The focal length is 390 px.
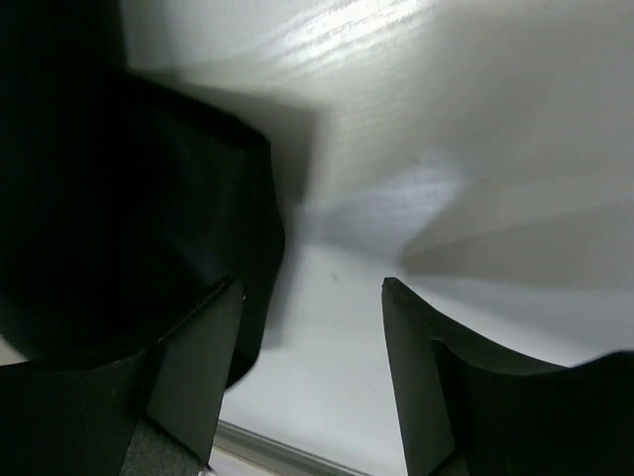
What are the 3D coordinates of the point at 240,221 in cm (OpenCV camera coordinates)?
(-3.3, -0.5, 15.2)

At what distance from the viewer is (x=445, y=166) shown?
4.55 inches

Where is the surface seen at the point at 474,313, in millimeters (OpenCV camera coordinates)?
(56, 30, 147)

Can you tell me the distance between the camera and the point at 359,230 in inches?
5.83

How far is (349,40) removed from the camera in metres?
0.109

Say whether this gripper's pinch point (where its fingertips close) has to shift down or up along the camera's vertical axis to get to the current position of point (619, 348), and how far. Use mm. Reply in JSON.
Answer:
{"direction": "down", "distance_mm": 18}

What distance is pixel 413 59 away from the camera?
103 millimetres

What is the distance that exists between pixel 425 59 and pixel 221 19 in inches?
2.65

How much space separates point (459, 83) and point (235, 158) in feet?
0.255

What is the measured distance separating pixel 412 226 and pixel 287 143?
5.3 centimetres

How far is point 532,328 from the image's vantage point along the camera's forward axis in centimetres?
13.8

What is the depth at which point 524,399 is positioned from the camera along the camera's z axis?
0.046 m

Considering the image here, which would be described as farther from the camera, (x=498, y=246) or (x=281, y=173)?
(x=281, y=173)

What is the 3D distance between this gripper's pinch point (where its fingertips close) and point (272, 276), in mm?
36

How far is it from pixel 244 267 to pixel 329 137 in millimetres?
68

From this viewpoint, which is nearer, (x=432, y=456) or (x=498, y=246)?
(x=432, y=456)

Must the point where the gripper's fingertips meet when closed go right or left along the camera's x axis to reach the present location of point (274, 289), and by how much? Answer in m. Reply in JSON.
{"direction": "left", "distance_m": 0.020}

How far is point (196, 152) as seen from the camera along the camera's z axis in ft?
0.486

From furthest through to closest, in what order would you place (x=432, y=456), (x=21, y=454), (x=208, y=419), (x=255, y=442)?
(x=255, y=442), (x=208, y=419), (x=432, y=456), (x=21, y=454)

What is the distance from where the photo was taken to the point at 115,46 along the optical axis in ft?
0.504

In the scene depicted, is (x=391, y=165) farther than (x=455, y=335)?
Yes

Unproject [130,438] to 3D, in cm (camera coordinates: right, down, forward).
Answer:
(-3.4, 3.6, 6.8)

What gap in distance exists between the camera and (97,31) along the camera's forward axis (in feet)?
0.464

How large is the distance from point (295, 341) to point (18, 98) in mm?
166

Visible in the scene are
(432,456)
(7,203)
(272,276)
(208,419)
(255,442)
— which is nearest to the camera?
(432,456)

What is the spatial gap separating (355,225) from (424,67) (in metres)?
0.062

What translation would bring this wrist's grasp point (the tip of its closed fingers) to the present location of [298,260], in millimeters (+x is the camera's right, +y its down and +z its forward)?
(-6, -8, 27)
